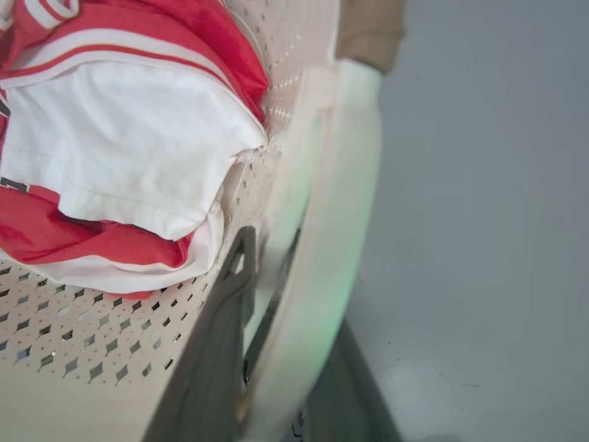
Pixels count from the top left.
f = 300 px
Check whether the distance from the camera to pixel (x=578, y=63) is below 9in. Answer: no
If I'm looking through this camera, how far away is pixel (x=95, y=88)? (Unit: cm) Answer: That's 14.7cm.
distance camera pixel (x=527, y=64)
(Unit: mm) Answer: Maybe 409mm.
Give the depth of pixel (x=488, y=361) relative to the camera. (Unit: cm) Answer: Looks like 37.7cm.
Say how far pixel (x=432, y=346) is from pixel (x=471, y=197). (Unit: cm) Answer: About 17.9cm.
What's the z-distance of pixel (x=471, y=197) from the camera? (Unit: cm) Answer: About 35.0cm.
